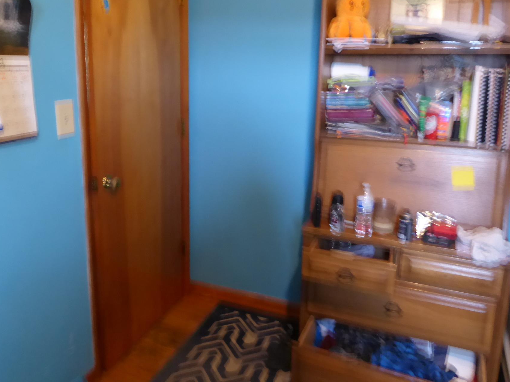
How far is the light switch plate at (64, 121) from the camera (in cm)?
157.4
